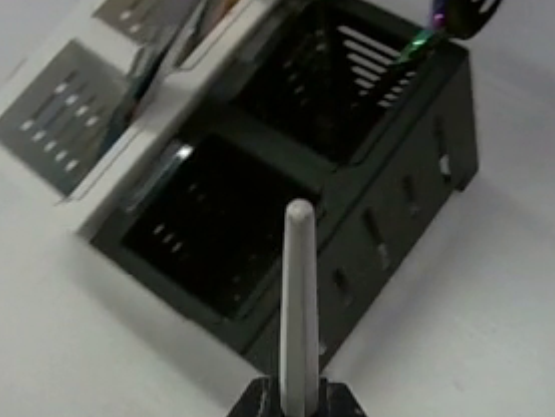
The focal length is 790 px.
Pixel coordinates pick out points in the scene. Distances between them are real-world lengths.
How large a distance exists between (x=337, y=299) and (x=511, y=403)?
0.120 meters

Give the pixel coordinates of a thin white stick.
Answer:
[299, 291]

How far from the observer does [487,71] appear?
53.5cm

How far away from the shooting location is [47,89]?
46.9 cm

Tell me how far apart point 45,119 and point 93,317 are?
0.139 metres

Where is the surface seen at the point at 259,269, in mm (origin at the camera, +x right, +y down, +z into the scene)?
(-11, 38, 489)

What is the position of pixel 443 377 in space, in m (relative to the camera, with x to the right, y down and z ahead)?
(0.098, 0.100, 0.457)

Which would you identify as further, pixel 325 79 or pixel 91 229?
pixel 325 79

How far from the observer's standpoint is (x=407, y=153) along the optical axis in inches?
15.56

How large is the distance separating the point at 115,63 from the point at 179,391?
20.4 cm

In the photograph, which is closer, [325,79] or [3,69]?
[325,79]

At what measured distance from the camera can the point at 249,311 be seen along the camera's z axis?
0.366 metres

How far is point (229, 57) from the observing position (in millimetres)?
432

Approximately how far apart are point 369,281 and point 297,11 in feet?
0.501

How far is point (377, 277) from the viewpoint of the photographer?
45.7cm

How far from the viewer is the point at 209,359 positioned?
1.642 feet

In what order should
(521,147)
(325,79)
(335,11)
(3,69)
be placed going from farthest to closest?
(3,69)
(521,147)
(325,79)
(335,11)

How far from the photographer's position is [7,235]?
1.911ft
